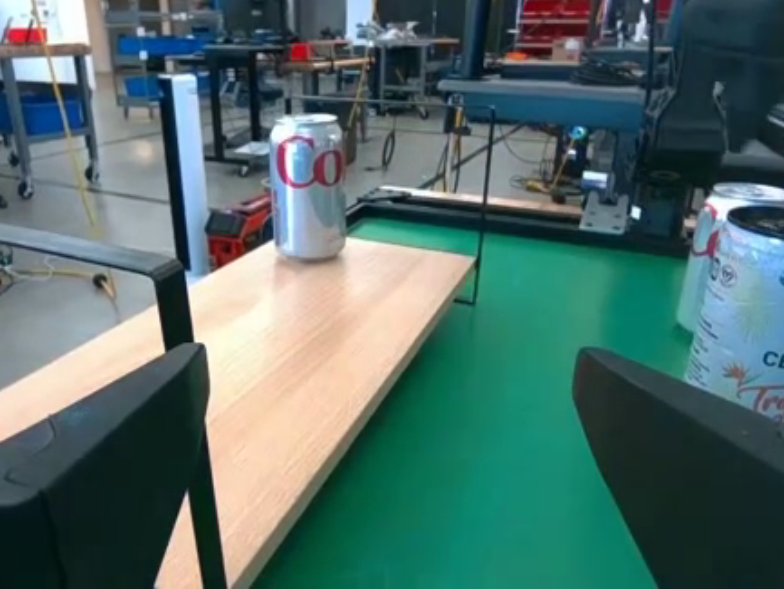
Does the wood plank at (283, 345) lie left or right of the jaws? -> left
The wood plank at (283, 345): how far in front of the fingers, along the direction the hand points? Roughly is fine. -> 26 cm
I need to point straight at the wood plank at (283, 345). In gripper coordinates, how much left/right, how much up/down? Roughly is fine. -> left: 5 cm, down: 13 cm
